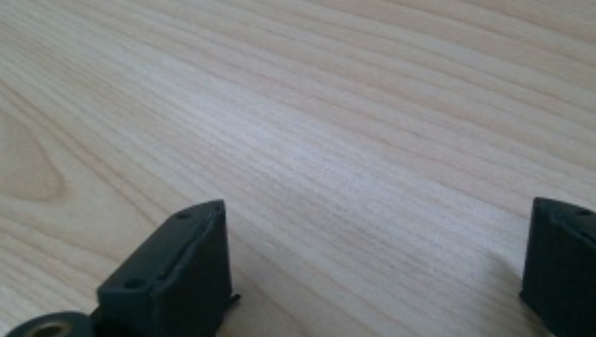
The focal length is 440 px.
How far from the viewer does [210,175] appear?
125 mm

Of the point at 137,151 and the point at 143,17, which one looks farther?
the point at 143,17

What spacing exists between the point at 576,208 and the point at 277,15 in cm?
11.8

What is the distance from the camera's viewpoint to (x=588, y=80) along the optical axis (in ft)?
0.440

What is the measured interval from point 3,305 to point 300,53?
10.7 centimetres

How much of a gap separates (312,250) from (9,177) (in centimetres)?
8.7

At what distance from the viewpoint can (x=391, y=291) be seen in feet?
0.337

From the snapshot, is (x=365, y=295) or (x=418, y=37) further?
(x=418, y=37)

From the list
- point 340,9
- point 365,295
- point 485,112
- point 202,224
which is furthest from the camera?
point 340,9

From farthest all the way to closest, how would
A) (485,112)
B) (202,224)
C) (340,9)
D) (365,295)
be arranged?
(340,9) > (485,112) > (365,295) > (202,224)

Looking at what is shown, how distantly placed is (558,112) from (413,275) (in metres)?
0.071

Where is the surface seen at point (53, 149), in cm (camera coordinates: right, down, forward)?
(-6.9, -0.5, 13.4)

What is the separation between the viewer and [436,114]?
0.430ft

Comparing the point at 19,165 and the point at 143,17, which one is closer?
the point at 19,165

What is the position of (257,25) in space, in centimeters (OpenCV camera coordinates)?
(-1.3, -4.9, 15.7)

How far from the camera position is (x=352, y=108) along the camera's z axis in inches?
5.29

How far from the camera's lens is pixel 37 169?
5.14 inches

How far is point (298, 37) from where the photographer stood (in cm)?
15.3

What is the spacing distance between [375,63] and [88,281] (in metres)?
0.103

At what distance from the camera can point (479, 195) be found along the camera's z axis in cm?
11.5

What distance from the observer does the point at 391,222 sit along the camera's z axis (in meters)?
0.113

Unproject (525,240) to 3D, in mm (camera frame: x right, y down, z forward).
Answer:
(58, 18, 107)

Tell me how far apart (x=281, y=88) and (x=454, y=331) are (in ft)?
0.284
